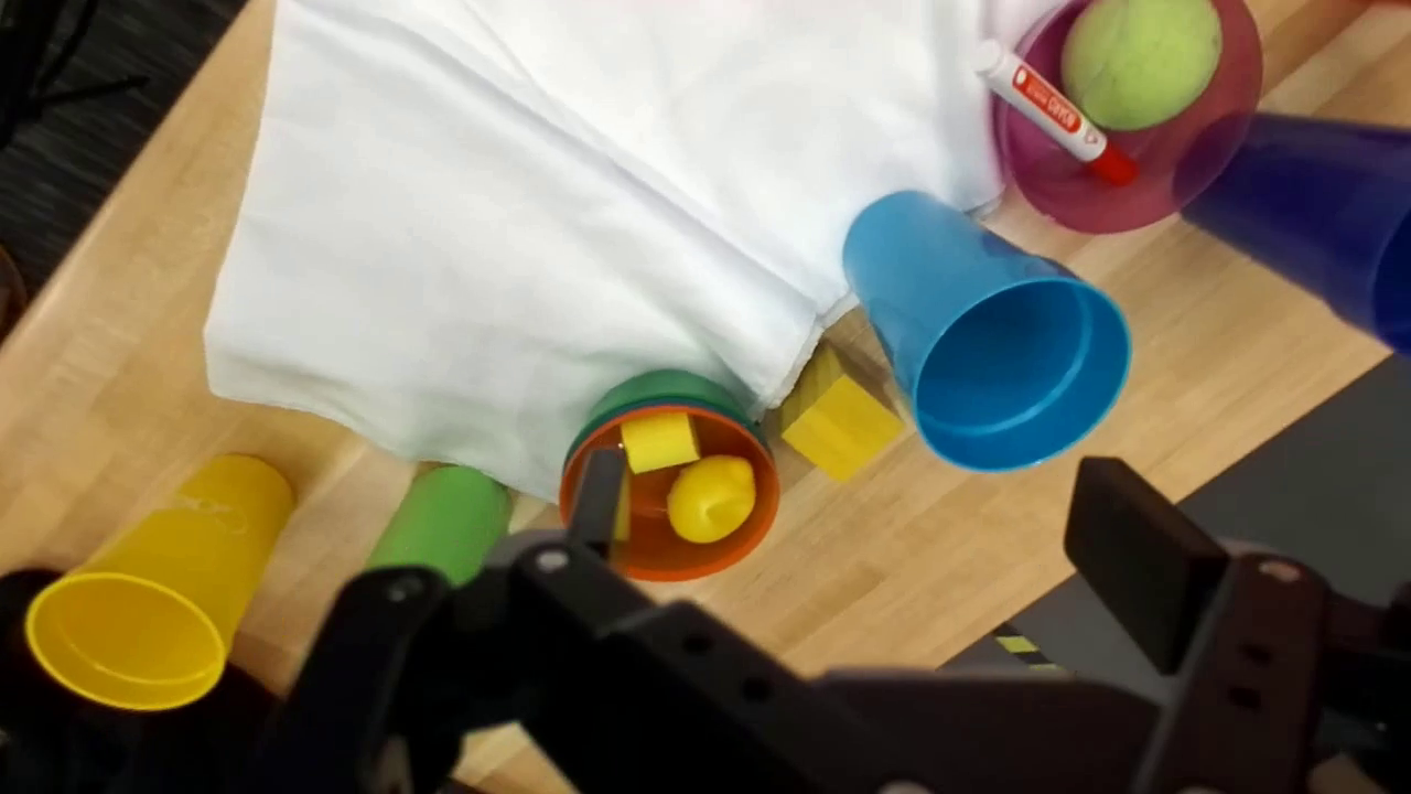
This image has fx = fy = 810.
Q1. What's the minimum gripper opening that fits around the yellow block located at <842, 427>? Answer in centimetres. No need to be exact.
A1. Looks like 6cm.

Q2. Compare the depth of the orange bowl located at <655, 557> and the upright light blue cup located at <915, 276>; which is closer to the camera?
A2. The closer one is the upright light blue cup.

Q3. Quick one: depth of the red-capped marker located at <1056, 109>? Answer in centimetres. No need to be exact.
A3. Looks like 36cm.

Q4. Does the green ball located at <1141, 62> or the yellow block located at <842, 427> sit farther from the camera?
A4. My answer is the yellow block.

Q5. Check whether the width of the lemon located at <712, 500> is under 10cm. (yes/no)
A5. yes

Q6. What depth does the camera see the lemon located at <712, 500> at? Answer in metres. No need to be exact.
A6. Approximately 0.45m.

